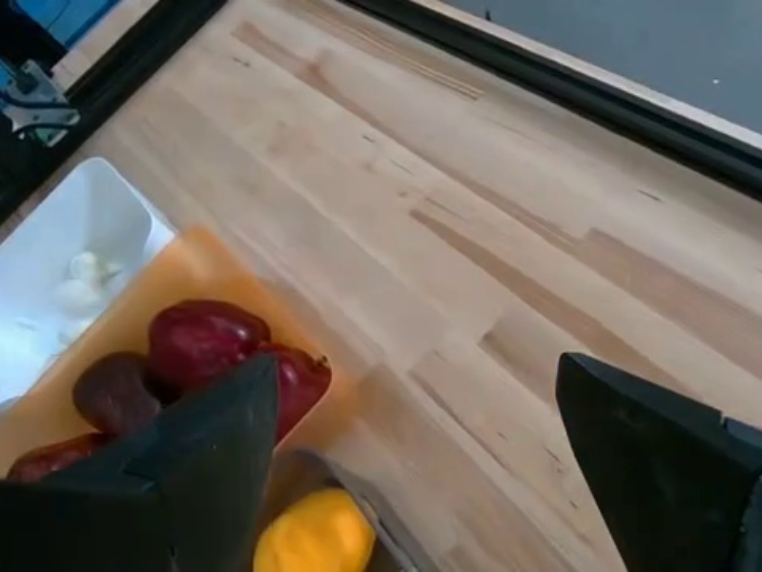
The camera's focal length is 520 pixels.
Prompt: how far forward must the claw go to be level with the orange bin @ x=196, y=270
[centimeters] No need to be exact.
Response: 29

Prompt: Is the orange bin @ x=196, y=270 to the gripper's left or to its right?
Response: left

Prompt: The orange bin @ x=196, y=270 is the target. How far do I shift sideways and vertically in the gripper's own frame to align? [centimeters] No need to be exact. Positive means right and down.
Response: (-16, 7)

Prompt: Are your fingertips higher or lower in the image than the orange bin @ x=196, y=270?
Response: lower

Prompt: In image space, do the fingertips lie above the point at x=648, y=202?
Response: no

